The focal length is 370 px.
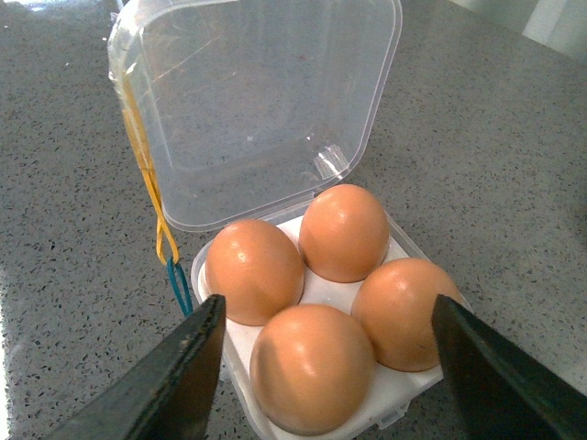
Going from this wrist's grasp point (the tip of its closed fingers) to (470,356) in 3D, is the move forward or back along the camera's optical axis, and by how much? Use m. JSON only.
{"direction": "back", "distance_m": 0.018}

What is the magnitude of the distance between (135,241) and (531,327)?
22.4 cm

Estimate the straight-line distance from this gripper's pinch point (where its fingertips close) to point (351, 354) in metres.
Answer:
0.027

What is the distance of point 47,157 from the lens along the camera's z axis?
260 millimetres

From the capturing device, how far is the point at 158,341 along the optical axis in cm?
17.5

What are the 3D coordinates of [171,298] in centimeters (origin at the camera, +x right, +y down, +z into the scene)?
(-6.4, 3.9, 19.0)

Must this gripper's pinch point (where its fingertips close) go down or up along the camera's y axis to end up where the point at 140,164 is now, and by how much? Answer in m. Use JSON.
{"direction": "up", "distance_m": 0.043}

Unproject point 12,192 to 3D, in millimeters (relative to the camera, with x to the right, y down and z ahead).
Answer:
(-184, -21, 236)

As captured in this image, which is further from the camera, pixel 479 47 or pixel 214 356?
pixel 479 47

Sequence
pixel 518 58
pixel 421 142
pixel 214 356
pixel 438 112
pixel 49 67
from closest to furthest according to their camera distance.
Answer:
pixel 214 356 → pixel 421 142 → pixel 438 112 → pixel 49 67 → pixel 518 58

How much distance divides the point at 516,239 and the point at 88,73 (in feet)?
1.254

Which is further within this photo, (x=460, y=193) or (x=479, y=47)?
(x=479, y=47)

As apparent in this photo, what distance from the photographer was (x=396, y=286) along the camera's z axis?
0.134 m

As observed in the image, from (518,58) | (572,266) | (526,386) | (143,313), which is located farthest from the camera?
(518,58)

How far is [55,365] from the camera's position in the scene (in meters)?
0.167

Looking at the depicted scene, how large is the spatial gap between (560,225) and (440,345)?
0.653 ft

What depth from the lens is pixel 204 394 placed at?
8.4cm

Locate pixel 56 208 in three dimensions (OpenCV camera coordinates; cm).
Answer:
(-15.0, -1.0, 22.9)

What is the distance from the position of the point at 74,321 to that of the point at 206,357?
0.133 meters

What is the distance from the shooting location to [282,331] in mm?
121

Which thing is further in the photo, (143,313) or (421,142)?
(421,142)

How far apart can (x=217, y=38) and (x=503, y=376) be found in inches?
5.85

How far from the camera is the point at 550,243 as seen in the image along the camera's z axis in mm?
228

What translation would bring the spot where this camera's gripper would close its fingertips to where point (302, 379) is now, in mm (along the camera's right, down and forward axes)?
(-5, 25, 11)

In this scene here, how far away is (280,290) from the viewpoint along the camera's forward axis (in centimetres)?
14.3

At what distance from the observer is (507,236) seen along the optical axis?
0.757 ft
